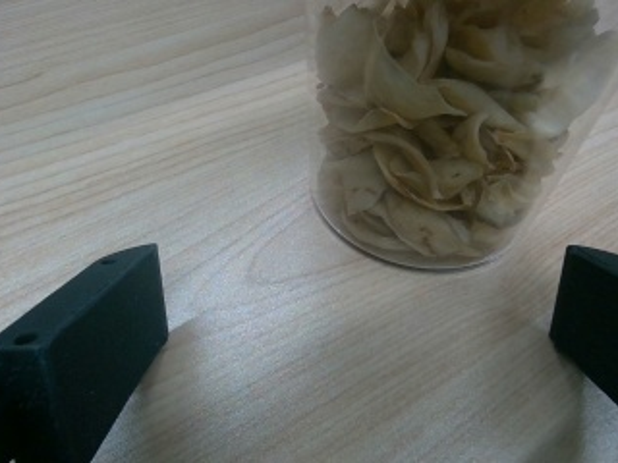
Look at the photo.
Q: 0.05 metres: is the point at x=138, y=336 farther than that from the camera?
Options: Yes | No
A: Yes
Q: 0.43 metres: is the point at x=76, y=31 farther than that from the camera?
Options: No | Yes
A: No
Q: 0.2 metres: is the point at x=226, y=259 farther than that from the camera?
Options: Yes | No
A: No
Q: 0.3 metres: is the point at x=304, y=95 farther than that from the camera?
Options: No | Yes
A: No
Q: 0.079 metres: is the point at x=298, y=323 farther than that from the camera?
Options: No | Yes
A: Yes
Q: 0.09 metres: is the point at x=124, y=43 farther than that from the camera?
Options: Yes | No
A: Yes
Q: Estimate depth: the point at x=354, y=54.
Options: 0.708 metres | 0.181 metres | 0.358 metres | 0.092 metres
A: 0.092 metres
